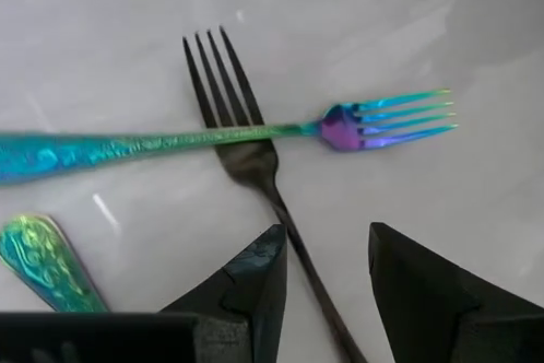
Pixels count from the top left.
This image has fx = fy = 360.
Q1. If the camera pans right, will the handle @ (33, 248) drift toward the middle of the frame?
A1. no

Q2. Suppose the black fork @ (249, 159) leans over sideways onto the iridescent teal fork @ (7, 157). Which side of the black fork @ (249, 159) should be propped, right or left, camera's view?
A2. left

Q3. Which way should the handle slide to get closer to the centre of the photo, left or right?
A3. right

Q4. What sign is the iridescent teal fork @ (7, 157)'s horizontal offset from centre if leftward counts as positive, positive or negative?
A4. positive

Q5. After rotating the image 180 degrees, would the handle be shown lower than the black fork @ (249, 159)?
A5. no

